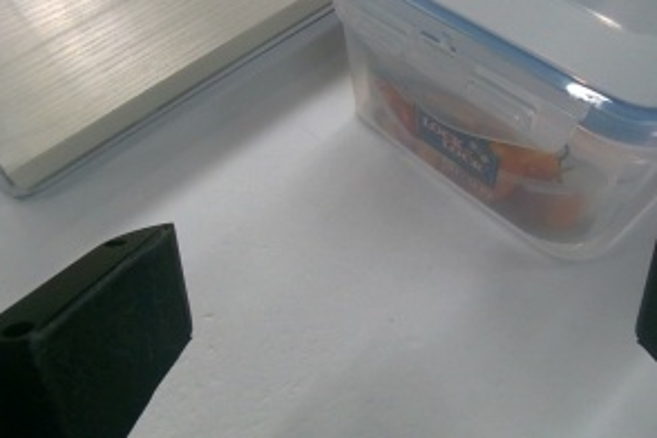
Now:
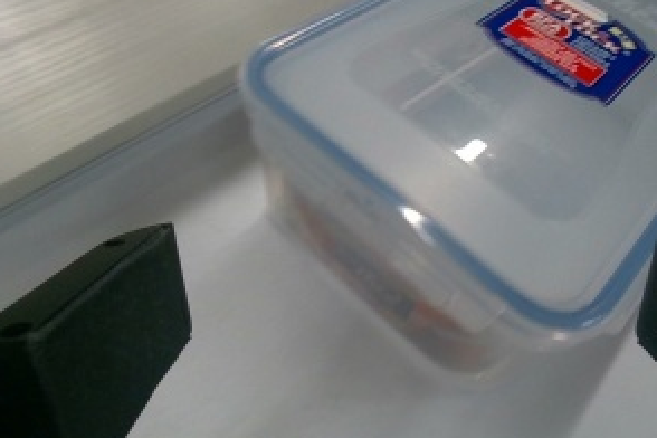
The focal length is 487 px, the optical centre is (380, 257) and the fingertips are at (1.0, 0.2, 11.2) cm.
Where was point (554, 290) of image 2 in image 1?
[651, 95]
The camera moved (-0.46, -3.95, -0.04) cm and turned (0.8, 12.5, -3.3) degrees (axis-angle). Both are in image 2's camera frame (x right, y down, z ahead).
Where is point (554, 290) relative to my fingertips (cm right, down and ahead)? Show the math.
Same point in image 1: (651, 95)
Lens distortion: small
Corrected for the turn = (651, 95) rotated by (-0.8, -12.5, 3.3) degrees = (532, 128)
Parallax in y = 128 - 290 = -162 px
Pixels from centre = 128 - 257 = -129 px
Depth = (focal length · move down - pixels from centre · move ahead) / parallax = (487 · (-3.95) - (-129) · (-0.04)) / (-162) = (-1923.65 - 5.16) / (-162) = -1928.81 / (-162) = 11.9 cm
Right of the camera = (x - centre x) · depth / focal length = (554 - 380) · 11.9 / 487 = 4.3 cm
Down from the camera = (y - centre y) · depth / focal length = (290 - 257) · 11.9 / 487 = 0.8 cm
Offset = (right, down, depth) - fingertips = (4.3, 0.8, 11.9) - (1.0, 0.2, 11.2) = (3.3, 0.6, 0.7) cm
Would closing now pinch that exact spot? maybe
